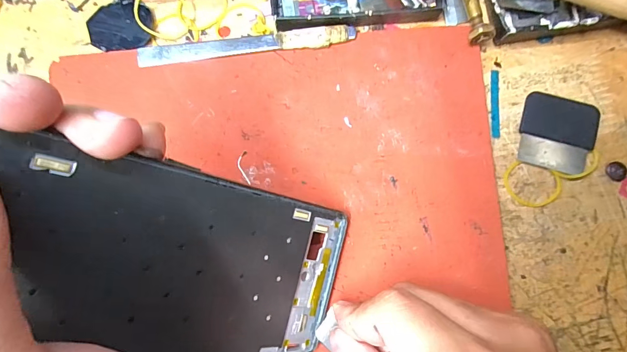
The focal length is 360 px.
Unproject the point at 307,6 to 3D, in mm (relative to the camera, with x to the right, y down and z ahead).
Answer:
(-4, -100, 214)

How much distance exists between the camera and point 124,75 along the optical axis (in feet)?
0.686

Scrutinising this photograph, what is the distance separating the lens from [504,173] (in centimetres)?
20.1

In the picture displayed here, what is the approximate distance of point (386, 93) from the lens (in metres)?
0.205

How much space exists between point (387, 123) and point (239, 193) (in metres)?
0.097

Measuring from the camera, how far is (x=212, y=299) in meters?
0.147

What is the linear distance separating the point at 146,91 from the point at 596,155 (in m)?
0.252

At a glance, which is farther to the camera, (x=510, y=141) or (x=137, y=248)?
(x=510, y=141)

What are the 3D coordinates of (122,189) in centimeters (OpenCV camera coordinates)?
(-6.3, 0.5, 12.0)

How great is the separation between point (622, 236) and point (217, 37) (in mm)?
251

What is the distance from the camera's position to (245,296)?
15.6 centimetres

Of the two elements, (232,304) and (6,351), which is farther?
(232,304)

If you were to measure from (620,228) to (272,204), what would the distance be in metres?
0.185

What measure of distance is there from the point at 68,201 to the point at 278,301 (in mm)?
97

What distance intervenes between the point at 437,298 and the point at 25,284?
0.471 feet

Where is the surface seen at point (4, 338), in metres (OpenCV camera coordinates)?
(-0.066, 0.035, 0.078)

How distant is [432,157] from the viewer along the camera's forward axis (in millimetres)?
200

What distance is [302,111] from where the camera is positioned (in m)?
0.207

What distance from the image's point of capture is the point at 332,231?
0.188m

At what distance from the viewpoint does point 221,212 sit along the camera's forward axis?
0.144 meters

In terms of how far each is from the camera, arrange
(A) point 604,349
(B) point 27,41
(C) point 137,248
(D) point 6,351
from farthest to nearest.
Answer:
1. (B) point 27,41
2. (A) point 604,349
3. (C) point 137,248
4. (D) point 6,351

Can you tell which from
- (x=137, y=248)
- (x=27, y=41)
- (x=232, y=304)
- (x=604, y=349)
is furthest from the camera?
(x=27, y=41)
